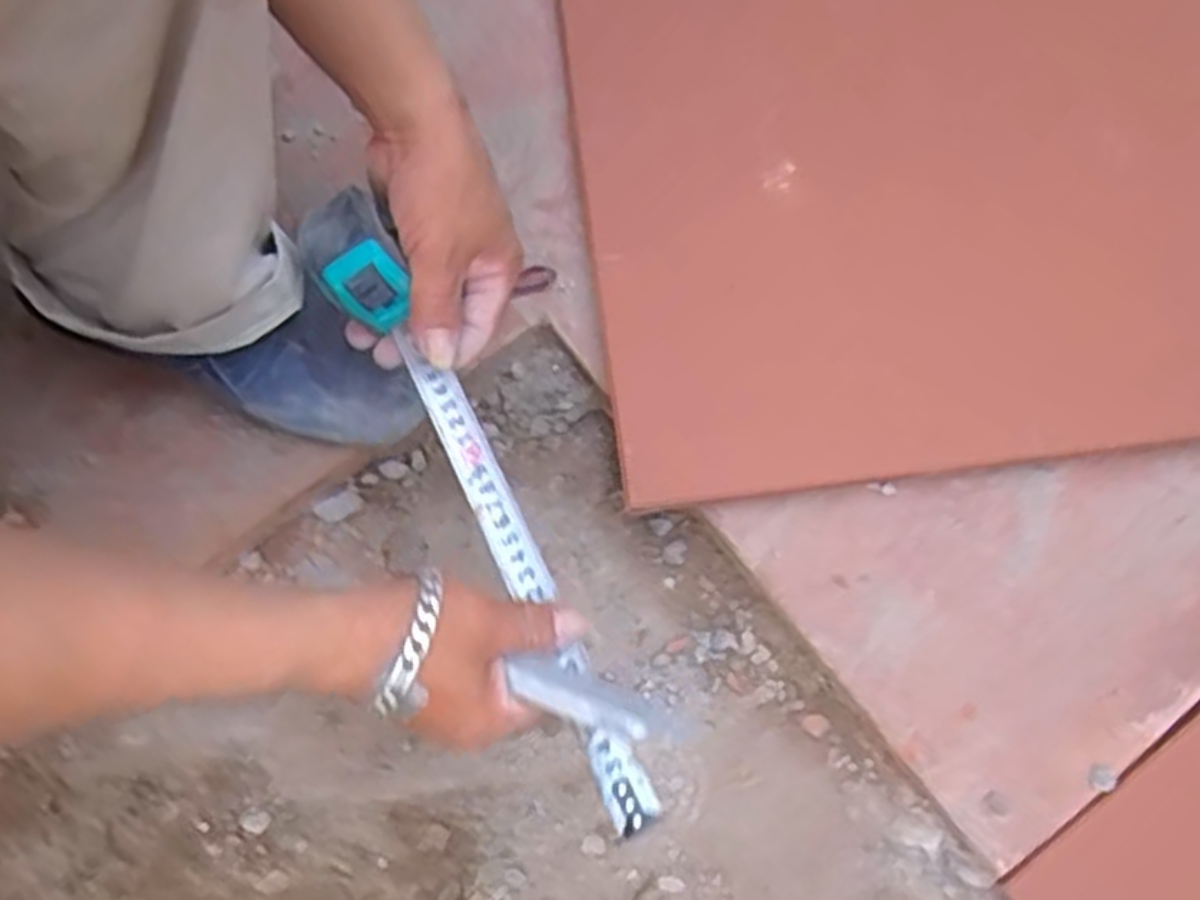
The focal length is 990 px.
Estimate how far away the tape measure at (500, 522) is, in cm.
47.5
